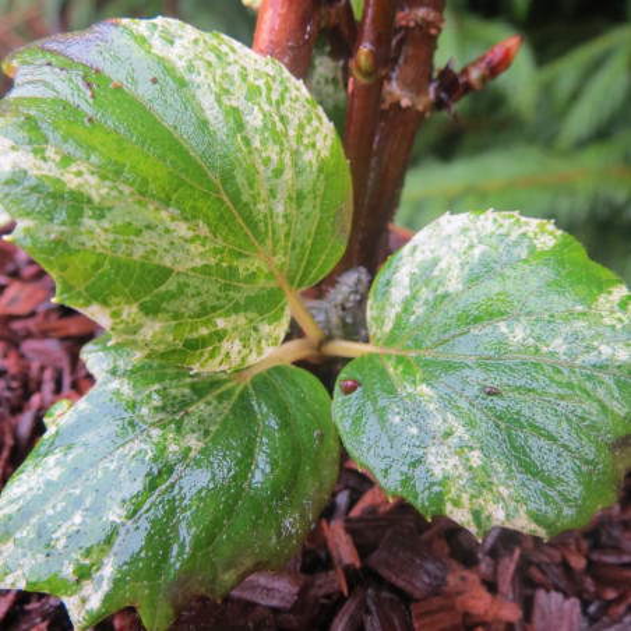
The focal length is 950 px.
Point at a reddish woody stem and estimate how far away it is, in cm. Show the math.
Pixel: (473, 74)
Edge pixels: (433, 101), (521, 42)
Apparent size = √((521 - 433)² + (101 - 42)²) = 106 px
Physical size ≈ 3.4 cm
Distance from the camera = focal length × physical size / apparent size = 950 × 3.4 / 106 = 30.5 cm
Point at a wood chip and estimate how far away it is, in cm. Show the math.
Pixel: (409, 566)
Edge pixels: (379, 547), (444, 585)
Apparent size = √((444 - 379)² + (585 - 547)²) = 75 px
Physical size ≈ 2.4 cm
Distance from the camera = focal length × physical size / apparent size = 950 × 2.4 / 75 = 30.4 cm
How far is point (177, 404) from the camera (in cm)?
26.1
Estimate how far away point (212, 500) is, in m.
0.248
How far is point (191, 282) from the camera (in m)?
0.244
